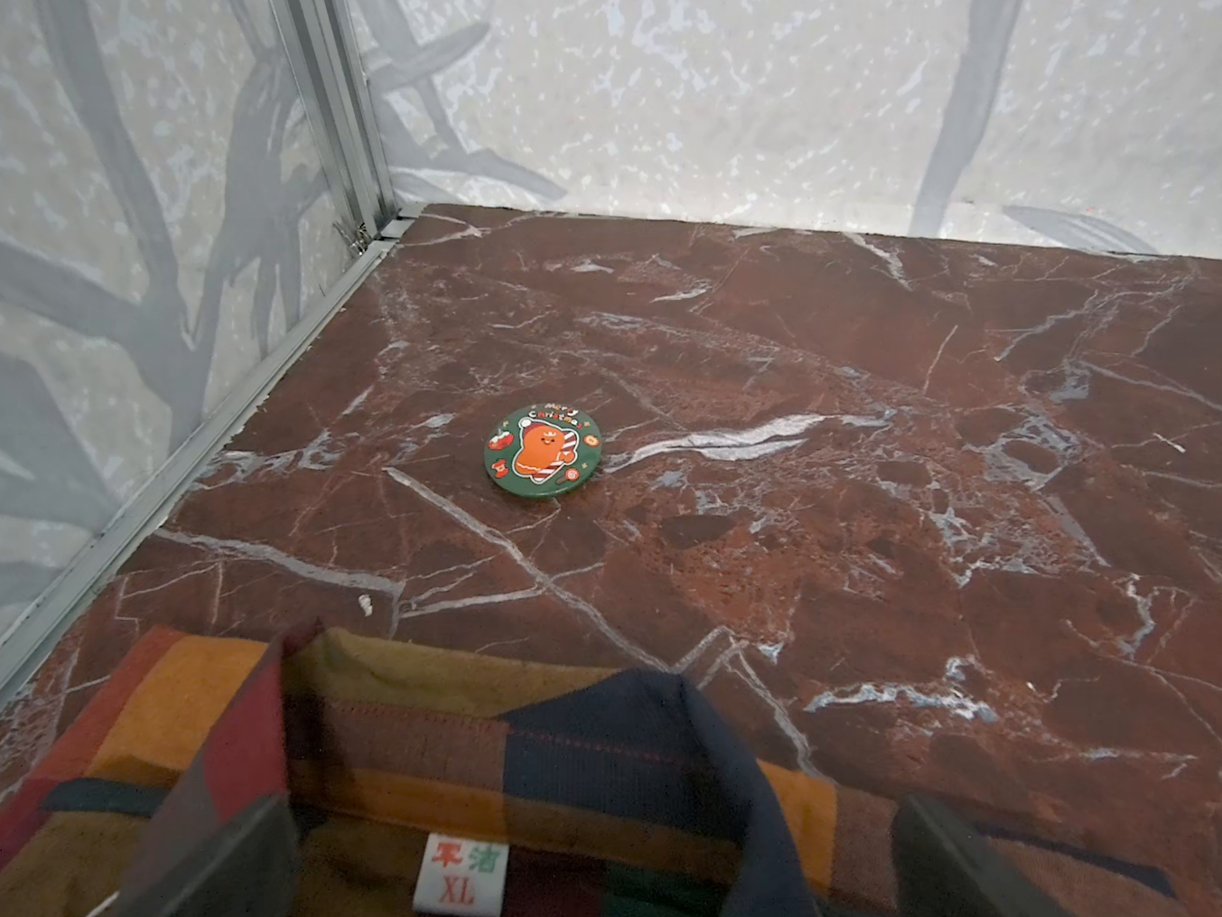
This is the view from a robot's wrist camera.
The estimated width of the small round badge is 1.9 inches.
The small round badge sits 9.9 inches from the camera.
